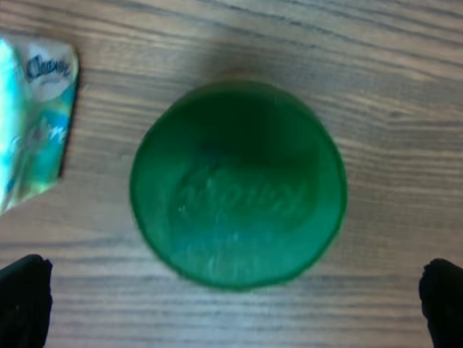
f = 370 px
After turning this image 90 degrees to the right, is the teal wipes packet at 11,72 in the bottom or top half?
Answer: top
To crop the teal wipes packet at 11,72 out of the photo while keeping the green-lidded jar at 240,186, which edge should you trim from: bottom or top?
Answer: top
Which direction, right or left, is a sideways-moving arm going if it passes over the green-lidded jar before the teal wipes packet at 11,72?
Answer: left
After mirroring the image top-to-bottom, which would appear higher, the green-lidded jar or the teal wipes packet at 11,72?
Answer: the green-lidded jar
